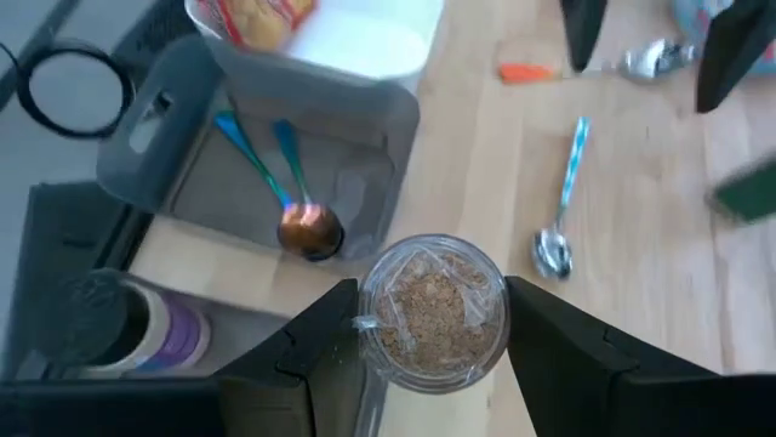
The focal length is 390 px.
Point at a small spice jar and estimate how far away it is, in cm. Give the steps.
Pixel: (432, 321)
Endpoints: (431, 234), (431, 392)
Size in the image = 392 - 234 = 158 px
Real size ~ 3.9 cm
Depth = focal length * real size / size in the image = 390 * 3.9 / 158 = 9.6 cm
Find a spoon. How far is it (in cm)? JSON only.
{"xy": [553, 261], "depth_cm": 31.5}
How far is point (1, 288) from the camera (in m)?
1.069
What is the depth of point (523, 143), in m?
0.379
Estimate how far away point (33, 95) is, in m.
1.204
